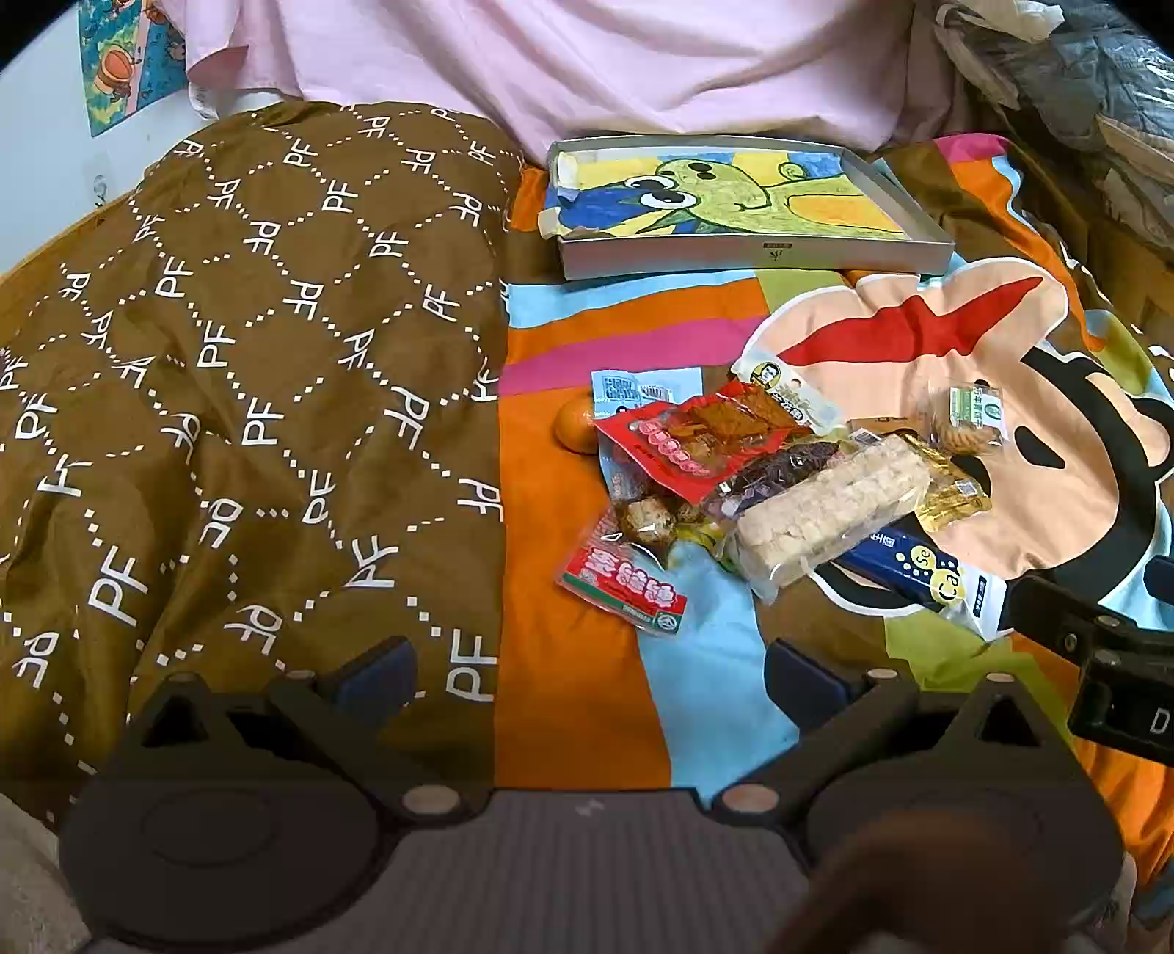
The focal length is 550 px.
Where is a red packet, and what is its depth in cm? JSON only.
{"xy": [601, 571], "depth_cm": 25.5}
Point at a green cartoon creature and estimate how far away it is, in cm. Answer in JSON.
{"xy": [723, 197], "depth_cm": 45.8}
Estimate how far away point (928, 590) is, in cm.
24.2
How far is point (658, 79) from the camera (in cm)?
44.8
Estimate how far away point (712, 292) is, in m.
0.379
